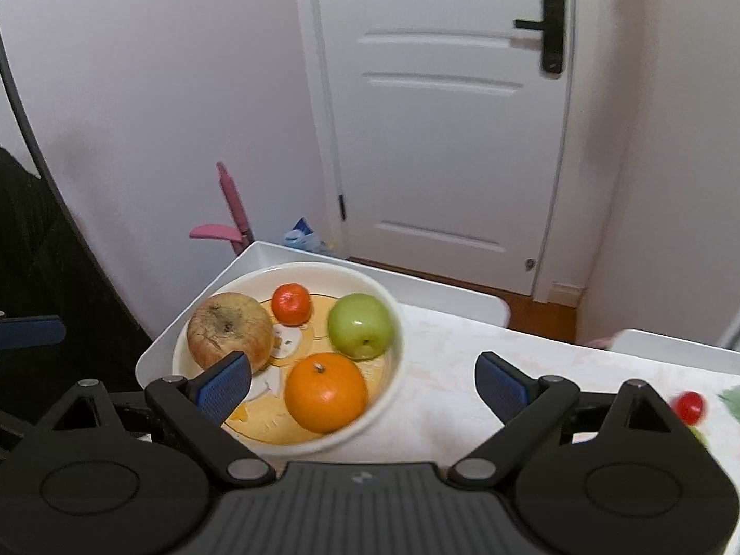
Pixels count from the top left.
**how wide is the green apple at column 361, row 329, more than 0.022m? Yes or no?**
Yes

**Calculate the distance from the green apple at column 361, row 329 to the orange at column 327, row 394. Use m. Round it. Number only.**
0.07

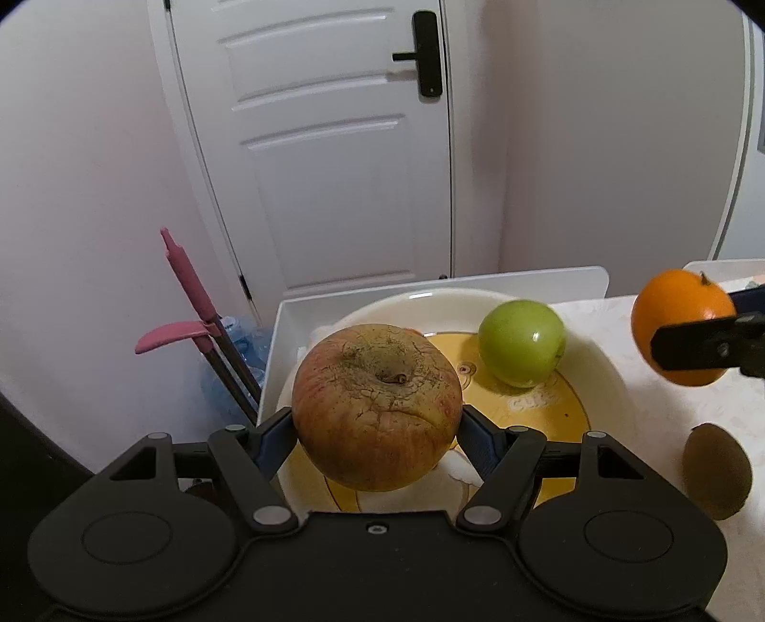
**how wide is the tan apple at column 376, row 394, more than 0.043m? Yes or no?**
Yes

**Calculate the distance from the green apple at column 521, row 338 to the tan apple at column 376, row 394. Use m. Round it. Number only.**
0.11

